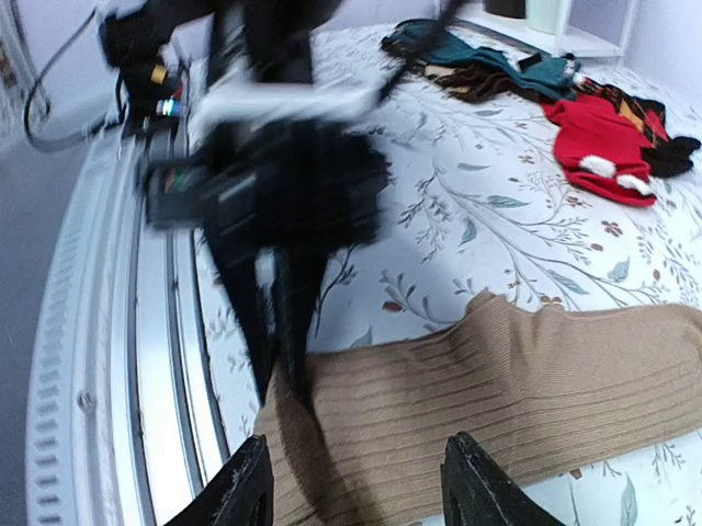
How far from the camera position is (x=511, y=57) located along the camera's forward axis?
1.493 ft

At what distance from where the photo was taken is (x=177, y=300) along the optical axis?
8.18 inches

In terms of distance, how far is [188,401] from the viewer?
0.544ft

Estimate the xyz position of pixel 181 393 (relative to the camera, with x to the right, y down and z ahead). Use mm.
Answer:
(-87, 68, 168)

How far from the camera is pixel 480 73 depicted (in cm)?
35.5

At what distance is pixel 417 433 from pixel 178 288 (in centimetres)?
16.2

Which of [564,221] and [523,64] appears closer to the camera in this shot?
[564,221]

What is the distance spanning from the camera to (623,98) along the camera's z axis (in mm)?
323

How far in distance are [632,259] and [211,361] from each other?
0.270 m

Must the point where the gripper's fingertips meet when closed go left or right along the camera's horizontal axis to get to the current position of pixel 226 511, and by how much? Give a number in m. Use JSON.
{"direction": "left", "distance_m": 0.026}

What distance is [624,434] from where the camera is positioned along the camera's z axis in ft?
0.432

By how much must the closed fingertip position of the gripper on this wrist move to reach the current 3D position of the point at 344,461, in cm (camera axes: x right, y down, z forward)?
(-0.5, 3.0, 4.5)

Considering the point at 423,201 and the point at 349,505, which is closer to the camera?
the point at 349,505

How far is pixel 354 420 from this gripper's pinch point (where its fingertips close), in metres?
0.059

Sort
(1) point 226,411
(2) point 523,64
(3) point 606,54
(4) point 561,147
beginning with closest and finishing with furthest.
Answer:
(1) point 226,411
(4) point 561,147
(2) point 523,64
(3) point 606,54

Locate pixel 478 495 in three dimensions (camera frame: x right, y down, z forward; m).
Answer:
(0.027, 0.050, 0.066)

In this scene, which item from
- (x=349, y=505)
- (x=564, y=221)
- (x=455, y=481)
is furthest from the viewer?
(x=564, y=221)

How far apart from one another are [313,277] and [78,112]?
1.963 feet

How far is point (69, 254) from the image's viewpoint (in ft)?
0.784

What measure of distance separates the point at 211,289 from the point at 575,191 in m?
0.270

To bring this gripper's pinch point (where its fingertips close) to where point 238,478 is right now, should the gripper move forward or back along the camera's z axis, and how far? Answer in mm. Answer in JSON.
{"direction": "back", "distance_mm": 24}

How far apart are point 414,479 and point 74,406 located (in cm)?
18.4

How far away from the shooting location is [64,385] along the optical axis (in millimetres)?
167

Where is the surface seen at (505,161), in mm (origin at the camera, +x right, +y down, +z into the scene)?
(123, -80, 279)

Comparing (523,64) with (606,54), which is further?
(606,54)

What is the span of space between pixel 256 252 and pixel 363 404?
81mm

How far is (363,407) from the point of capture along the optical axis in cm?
15.4
